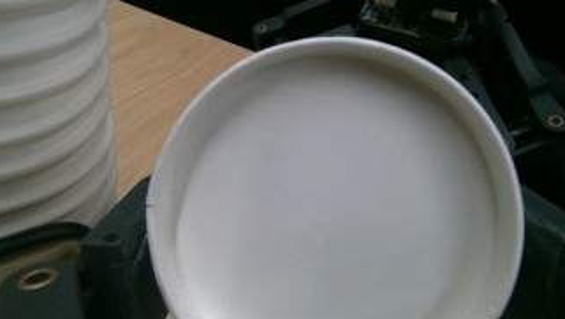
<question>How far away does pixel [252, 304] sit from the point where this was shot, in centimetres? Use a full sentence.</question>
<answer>Measured from the camera, pixel [252, 304] is 7.3 centimetres away.</answer>
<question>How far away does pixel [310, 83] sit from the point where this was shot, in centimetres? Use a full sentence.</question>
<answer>Measured from the camera, pixel [310, 83] is 7.5 centimetres away.</answer>
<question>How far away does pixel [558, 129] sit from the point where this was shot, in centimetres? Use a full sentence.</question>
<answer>Measured from the camera, pixel [558, 129] is 13.7 centimetres away.</answer>
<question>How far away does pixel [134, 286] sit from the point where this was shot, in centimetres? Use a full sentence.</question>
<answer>Measured from the camera, pixel [134, 286] is 7.0 centimetres away.</answer>
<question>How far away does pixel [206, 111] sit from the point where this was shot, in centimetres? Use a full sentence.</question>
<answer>Measured from the camera, pixel [206, 111] is 7.3 centimetres away.</answer>
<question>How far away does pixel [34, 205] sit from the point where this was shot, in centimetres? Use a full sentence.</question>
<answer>Measured from the camera, pixel [34, 205] is 12.2 centimetres away.</answer>
